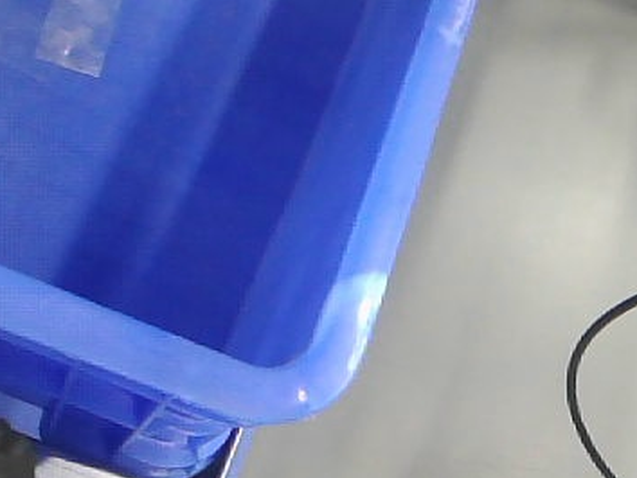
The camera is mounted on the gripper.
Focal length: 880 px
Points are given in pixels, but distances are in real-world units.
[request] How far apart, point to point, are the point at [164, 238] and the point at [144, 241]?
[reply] It's about 1 centimetre.
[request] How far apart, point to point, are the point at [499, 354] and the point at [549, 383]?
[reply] It's about 8 centimetres.
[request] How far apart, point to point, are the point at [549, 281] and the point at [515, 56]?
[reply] It's about 39 centimetres.
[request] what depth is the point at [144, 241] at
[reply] Looks like 41 centimetres.
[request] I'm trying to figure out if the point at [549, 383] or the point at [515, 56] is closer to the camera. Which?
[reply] the point at [549, 383]
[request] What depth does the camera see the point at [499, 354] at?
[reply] It's about 122 centimetres away.
